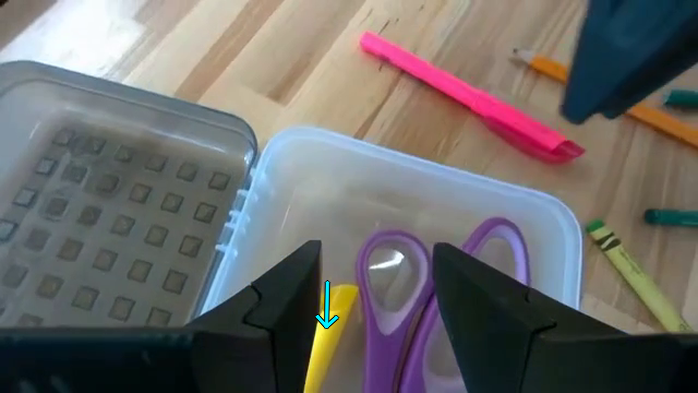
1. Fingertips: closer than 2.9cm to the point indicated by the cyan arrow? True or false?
False.
